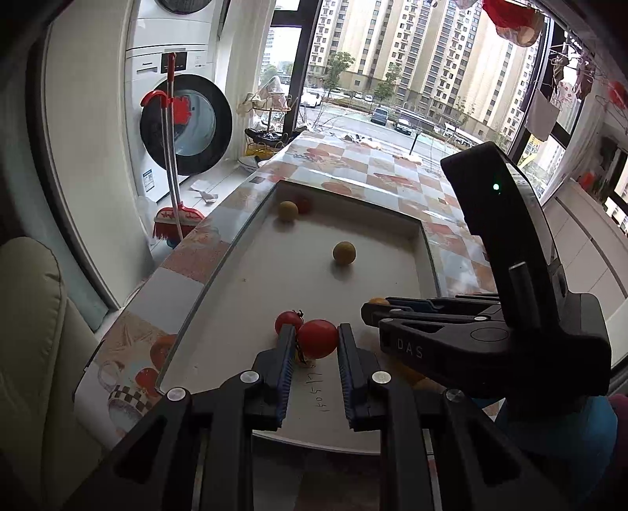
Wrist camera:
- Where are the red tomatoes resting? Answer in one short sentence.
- The red tomatoes are on the white tray.
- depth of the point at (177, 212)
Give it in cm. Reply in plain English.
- The range from the camera to the point at (177, 212) is 73.5 centimeters.
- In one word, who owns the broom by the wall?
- Unknown
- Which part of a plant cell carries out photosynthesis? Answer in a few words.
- The chloroplast
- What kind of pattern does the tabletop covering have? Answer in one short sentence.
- It has a checked pattern of coloured squares.
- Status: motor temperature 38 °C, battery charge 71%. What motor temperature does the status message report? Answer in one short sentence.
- The motor temperature is 38 °C.
